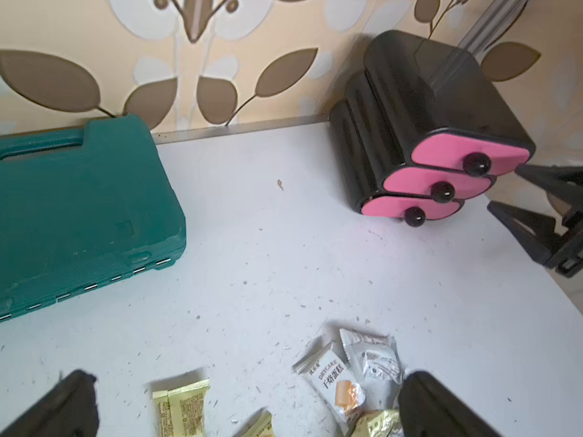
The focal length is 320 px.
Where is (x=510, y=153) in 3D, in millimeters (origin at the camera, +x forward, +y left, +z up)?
(461, -286, 82)

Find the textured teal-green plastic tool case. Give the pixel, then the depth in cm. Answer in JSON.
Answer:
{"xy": [33, 228], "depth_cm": 27.7}

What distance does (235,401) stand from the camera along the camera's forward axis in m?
0.333

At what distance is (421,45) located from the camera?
0.491 m

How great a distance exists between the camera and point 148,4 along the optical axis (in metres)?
0.325

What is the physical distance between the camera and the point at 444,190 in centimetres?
48.0

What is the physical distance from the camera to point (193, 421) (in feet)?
0.952

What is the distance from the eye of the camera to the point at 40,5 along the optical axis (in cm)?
27.2

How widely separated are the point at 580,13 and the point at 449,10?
0.201 m

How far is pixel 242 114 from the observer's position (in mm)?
542

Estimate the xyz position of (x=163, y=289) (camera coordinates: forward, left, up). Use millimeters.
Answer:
(354, 148, -77)

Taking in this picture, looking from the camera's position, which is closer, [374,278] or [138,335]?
[138,335]

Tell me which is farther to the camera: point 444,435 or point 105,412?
point 105,412

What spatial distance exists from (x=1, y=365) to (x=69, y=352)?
0.054 metres

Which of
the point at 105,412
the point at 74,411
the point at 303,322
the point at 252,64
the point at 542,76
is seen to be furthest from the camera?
the point at 542,76

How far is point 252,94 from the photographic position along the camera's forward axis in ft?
1.695

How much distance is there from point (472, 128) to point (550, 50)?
371mm

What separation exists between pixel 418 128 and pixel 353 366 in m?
0.272
